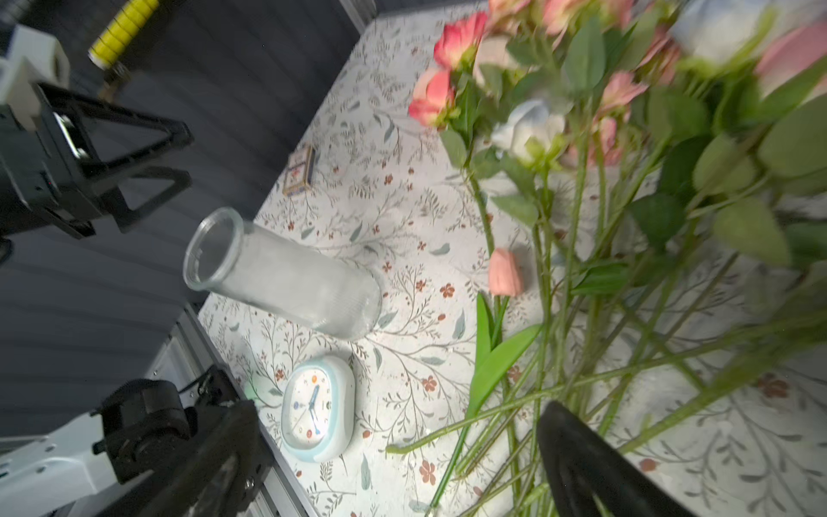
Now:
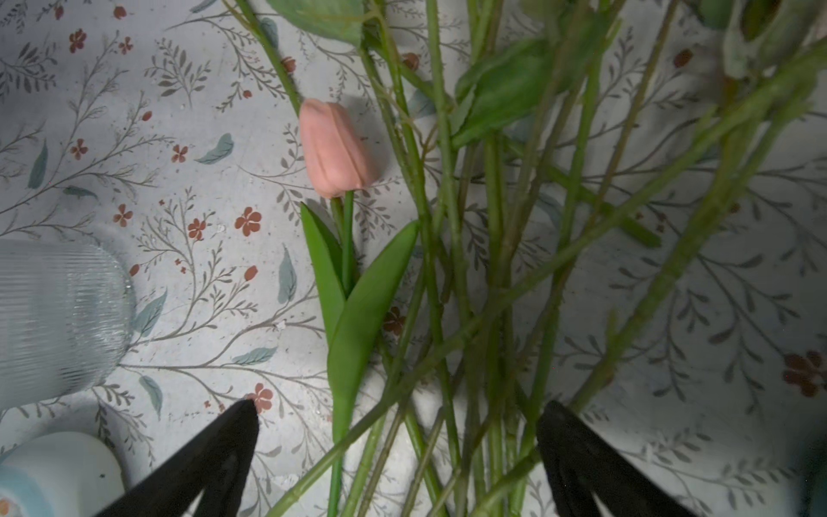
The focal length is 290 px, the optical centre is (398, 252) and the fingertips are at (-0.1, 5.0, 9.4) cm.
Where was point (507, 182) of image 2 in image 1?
[603, 319]
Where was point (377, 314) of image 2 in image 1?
[505, 366]
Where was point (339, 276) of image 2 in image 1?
[490, 337]
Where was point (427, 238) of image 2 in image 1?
[545, 334]
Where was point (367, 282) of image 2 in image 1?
[505, 346]
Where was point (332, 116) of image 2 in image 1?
[509, 259]
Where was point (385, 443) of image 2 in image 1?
[492, 435]
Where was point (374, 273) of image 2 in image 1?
[510, 343]
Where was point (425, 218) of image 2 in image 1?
[546, 323]
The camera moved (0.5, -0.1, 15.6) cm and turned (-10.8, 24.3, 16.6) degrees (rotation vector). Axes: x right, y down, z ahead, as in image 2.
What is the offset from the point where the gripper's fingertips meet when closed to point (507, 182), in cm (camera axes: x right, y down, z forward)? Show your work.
Same point in image 1: (603, 319)
Lens distortion: small
Without the rotation = (603, 319) rotated by (10.8, -24.3, -16.6) degrees = (455, 222)
Disparity in x = 455 - 507 = -52 px
Pixels from centre = 455 - 398 = 57 px
Depth = (focal length * move right - pixels from centre * move ahead) / disparity = (290 * 0.5 - 57 * 15.6) / (-52) = (145 - 889.2) / (-52) = -744.2 / (-52) = 14.3 cm
Right of the camera ~ 5.4 cm
Down from the camera ~ -3.2 cm
Offset = (right, down, depth) - fingertips = (5.4, -3.2, 14.3) - (-0.1, 5.0, 9.4) = (5.5, -8.2, 4.9) cm
Between the fingers? no
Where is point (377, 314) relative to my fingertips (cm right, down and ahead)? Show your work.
Same point in image 1: (505, 366)
Lens distortion: small, but non-square pixels can throw off triangulation
Estimated depth ~ 13.3 cm
Right of the camera = (x - centre x) * depth / focal length = (377 - 398) * 13.3 / 290 = -1.0 cm
Down from the camera = (y - centre y) * depth / focal length = (314 - 252) * 13.3 / 290 = 2.8 cm
Offset = (right, down, depth) - fingertips = (-1.0, 2.8, 13.3) - (-0.1, 5.0, 9.4) = (-0.9, -2.2, 3.9) cm
Between the fingers? no
